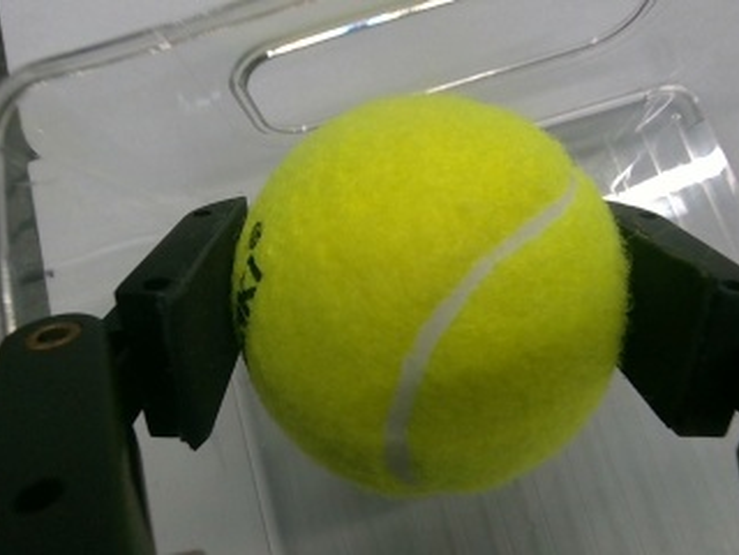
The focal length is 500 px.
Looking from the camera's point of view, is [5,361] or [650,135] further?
[650,135]

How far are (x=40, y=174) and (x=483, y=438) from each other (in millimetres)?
166

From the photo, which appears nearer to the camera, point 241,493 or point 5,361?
point 5,361

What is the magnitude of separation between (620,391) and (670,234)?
57 millimetres

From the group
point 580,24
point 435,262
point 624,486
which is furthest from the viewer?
point 580,24

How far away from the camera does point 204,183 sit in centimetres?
15.7

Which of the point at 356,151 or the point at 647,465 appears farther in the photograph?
the point at 647,465

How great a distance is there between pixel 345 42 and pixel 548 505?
145 millimetres

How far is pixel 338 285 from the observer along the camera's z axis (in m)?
0.057

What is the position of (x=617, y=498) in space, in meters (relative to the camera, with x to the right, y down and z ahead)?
(0.063, 0.056, 0.123)

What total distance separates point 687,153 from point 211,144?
142mm

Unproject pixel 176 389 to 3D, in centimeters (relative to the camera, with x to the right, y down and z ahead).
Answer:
(-3.0, 1.7, 7.8)

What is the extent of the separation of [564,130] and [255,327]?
0.116 meters

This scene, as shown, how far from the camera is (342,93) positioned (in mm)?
154

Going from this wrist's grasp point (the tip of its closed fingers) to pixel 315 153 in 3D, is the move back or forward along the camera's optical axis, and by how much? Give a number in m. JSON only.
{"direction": "back", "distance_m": 0.042}

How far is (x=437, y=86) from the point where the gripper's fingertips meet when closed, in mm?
69

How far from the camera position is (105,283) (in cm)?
15.5

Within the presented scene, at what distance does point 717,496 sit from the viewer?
121 millimetres

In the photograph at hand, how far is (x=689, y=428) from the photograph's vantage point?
80mm

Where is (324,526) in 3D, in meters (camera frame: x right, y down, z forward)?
(-0.012, 0.064, 0.129)

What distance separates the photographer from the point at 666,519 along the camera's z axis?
0.398ft

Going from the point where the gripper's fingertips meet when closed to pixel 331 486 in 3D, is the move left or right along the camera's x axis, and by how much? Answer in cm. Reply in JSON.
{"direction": "left", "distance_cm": 1.8}

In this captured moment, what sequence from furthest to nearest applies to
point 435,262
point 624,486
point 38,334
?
point 624,486, point 38,334, point 435,262

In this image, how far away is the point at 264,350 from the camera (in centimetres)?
6.6

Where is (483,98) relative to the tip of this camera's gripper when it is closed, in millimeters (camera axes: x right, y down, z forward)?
(26, -49, 41)

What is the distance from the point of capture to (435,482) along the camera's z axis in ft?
0.222

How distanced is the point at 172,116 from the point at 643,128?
0.472 feet
